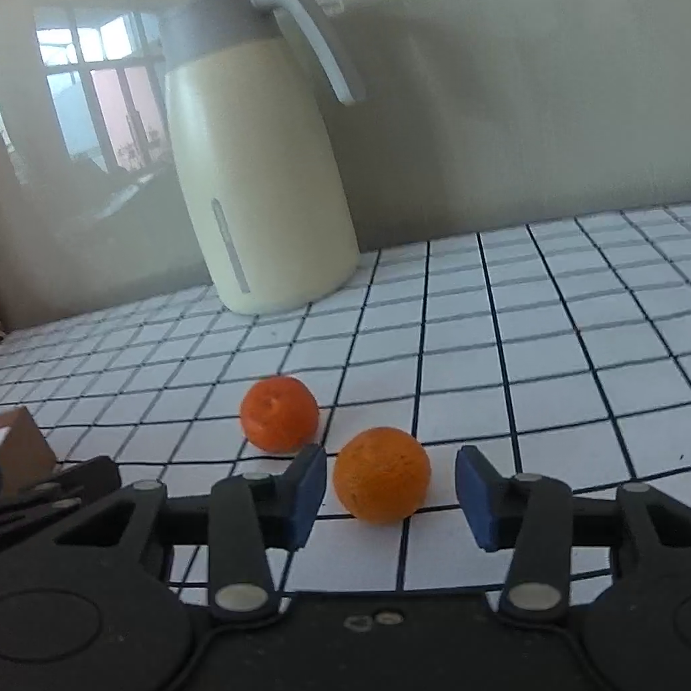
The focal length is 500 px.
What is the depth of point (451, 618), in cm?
5.4
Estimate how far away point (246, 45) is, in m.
0.313
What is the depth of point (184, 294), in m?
0.504
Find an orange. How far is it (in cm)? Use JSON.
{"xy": [381, 476], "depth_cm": 17.7}
